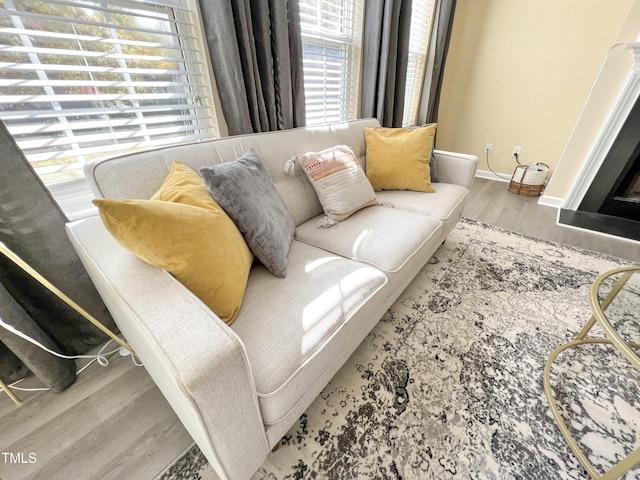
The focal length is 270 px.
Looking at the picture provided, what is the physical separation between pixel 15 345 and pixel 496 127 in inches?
170

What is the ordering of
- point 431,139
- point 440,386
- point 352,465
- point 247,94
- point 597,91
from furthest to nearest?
point 597,91
point 431,139
point 247,94
point 440,386
point 352,465

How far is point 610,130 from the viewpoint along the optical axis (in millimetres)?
2193

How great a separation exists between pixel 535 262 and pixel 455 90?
258 cm

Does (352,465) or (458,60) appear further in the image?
(458,60)

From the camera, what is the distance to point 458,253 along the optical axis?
6.42 feet

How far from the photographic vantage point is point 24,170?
3.00 feet

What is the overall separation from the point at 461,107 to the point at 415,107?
614mm

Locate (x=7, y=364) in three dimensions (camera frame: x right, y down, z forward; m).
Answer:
(-1.27, 0.51, 1.09)

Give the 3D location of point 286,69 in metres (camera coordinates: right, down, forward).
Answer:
(-0.19, -0.95, 1.49)

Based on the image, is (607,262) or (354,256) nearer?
(354,256)

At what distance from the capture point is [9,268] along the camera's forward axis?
100 centimetres

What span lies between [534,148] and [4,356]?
449cm

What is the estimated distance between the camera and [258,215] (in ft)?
3.23

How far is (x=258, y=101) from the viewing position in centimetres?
145

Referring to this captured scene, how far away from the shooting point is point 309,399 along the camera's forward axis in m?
0.88

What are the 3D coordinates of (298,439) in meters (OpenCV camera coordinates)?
(-0.08, 0.70, 0.93)

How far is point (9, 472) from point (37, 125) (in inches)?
47.0

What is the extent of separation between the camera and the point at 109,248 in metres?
0.81

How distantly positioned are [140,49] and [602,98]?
330 centimetres

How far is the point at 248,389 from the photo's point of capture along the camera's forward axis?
1.96ft

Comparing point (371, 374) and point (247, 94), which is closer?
point (371, 374)

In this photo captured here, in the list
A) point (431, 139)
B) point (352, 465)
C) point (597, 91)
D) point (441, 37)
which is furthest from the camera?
point (441, 37)
